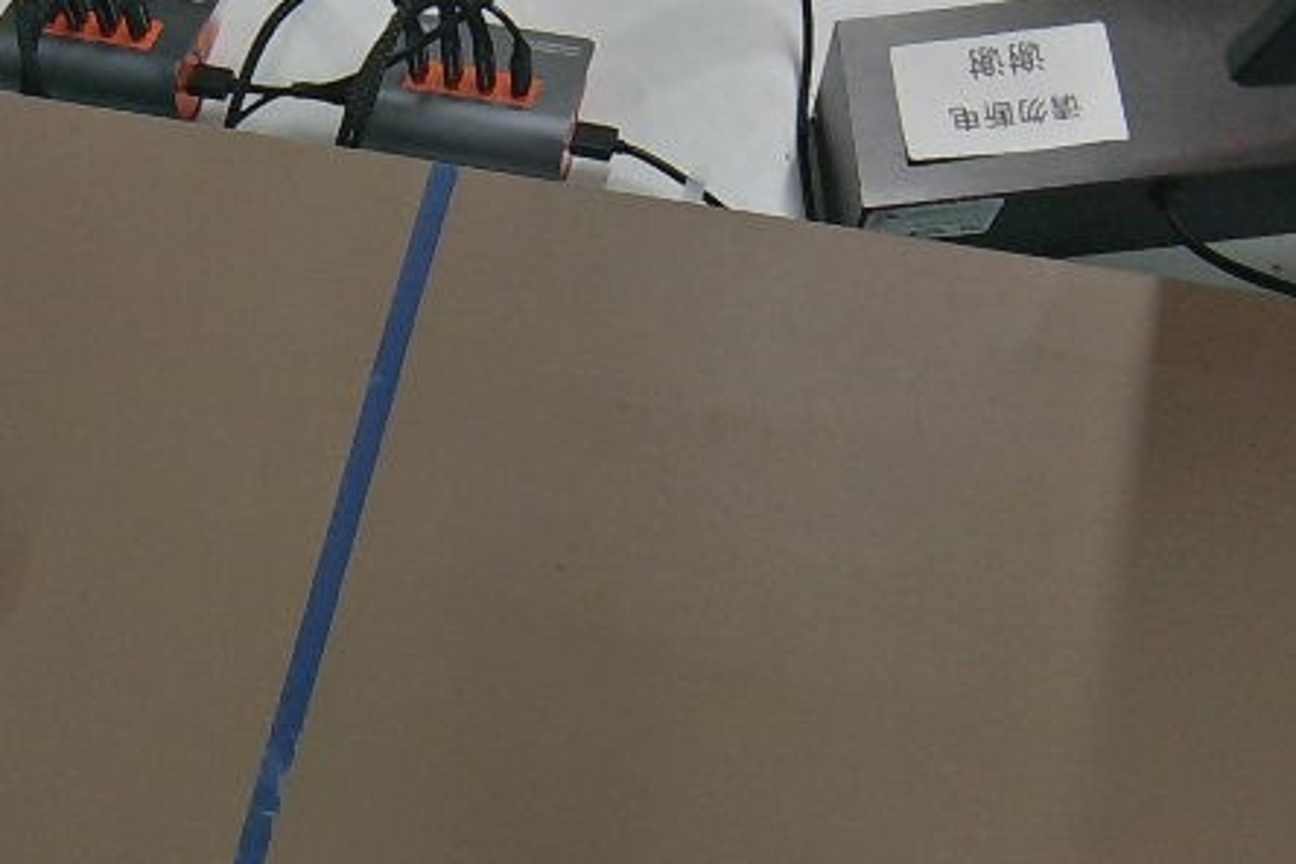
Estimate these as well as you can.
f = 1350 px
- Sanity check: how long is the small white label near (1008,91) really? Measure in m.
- 0.080 m
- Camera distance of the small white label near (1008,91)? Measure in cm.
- 50.5 cm
